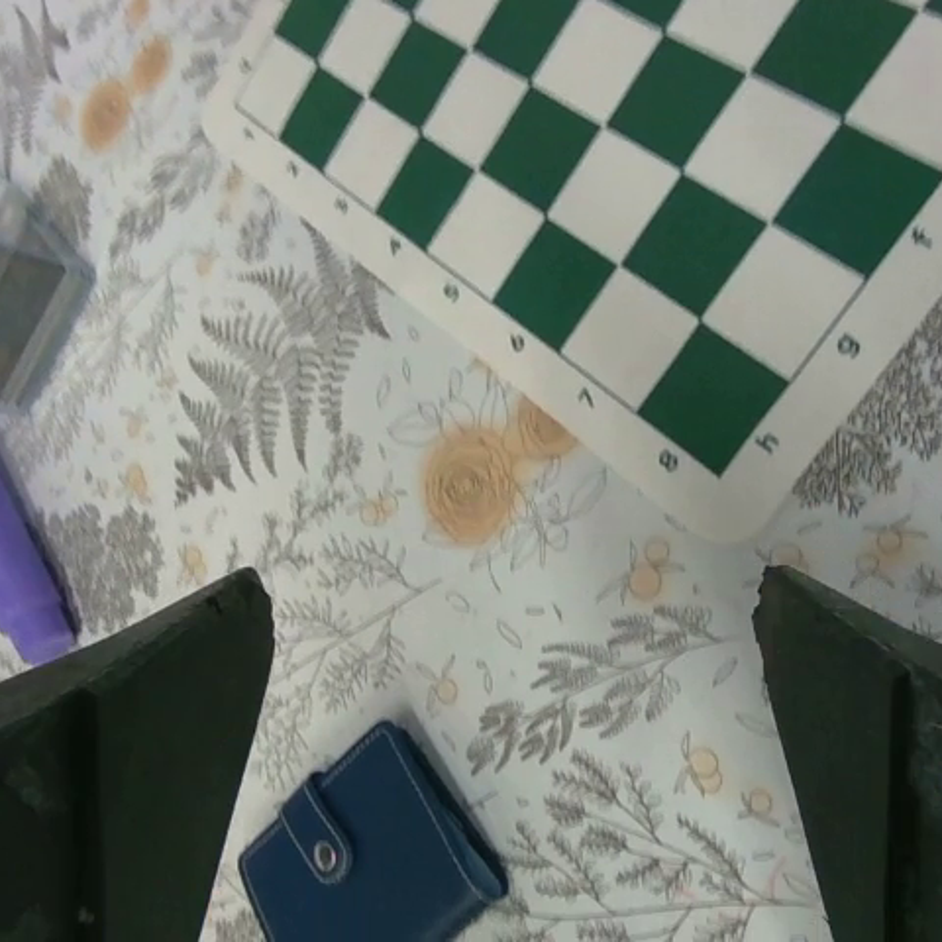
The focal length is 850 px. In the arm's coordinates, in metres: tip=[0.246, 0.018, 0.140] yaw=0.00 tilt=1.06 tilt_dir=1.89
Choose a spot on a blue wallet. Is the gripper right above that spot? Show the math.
Blue wallet: at (373, 868)
Going straight down, the gripper lands at: (735, 575)
Error right in the image ≈ -0.130 m
Error up in the image ≈ -0.105 m
Image right, in the arm's axes = (cos(yaw), sin(yaw)) = (cos(0.00), sin(0.00)) = (1.000, 0.000)
Image up, in the arm's axes = (-sin(yaw), cos(yaw)) = (0.000, 1.000)
Move = error right × image right + error up × image up = -0.130 × (1.000, 0.000) + (-0.105) × (0.000, 1.000) = (-0.130, -0.105) m
Goal = tip + move = (0.246, 0.018) + (-0.130, -0.105) = (0.116, -0.087) m
Distance to move = √((-0.130)² + (-0.105)²) = 0.167 m
Lined up (within 0.02 m)? 0.167 ≥ 0.02, so no
